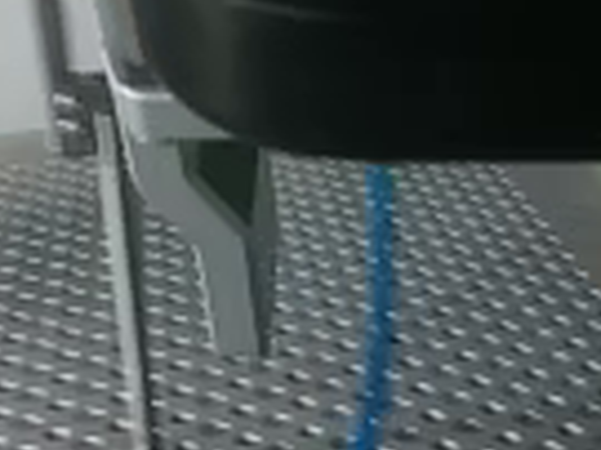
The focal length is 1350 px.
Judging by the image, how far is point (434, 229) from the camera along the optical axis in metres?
0.591

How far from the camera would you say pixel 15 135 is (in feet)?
2.531

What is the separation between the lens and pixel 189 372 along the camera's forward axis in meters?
0.475

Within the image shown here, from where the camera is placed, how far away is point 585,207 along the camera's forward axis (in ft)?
1.978

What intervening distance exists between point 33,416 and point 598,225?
0.260 metres

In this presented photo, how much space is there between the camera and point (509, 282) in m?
0.529

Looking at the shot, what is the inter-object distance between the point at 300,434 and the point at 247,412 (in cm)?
2.6

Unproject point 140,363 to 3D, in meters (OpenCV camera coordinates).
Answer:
(-0.047, 0.040, 0.398)

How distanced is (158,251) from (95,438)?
0.160 m

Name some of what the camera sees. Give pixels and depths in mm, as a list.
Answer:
- thin post (126, 305): 391 mm

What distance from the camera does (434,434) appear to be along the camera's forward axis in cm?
42.1

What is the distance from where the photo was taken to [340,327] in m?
0.504

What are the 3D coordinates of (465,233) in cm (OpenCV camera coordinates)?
(7.1, 0.4, 58.1)

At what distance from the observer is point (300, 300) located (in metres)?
0.527

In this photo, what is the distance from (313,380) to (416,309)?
67 mm
